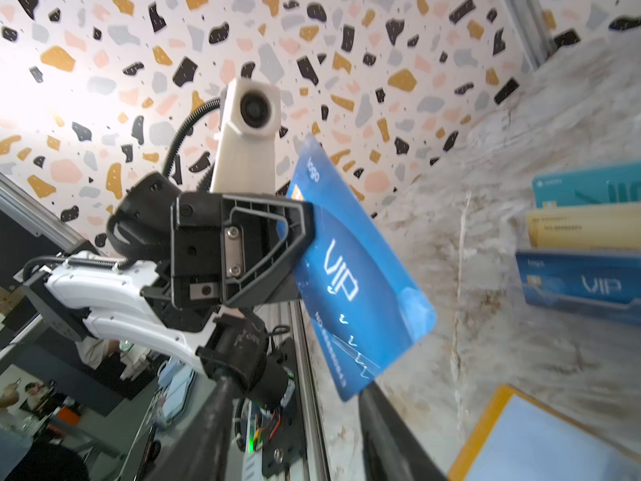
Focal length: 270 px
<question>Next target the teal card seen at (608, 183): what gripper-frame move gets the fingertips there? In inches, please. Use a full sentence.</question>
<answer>Relative to the jaws and in their own frame, the teal card seen at (608, 183) is 10 inches right, 1 inch up and 6 inches forward.</answer>
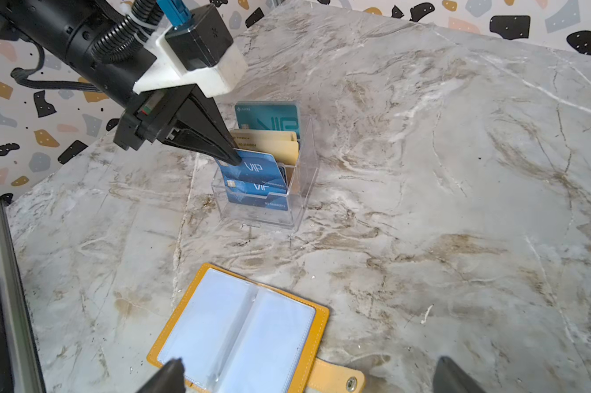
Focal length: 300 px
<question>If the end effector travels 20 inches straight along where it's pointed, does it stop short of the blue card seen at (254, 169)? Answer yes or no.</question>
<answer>No.</answer>
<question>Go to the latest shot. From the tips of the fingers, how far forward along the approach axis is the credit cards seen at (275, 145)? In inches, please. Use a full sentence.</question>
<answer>Along the tool axis, the credit cards seen at (275, 145) sits beyond the tool tip by 11 inches.</answer>
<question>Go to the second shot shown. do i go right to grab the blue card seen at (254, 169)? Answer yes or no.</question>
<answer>No.</answer>
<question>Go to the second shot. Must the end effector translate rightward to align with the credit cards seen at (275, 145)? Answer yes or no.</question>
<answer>No.</answer>
